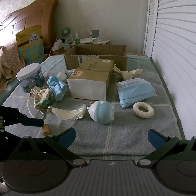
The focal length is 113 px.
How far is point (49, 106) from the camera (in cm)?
23.3
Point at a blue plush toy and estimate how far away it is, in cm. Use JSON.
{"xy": [102, 112], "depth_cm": 20.0}
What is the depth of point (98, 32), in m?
0.733
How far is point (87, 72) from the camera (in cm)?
26.0
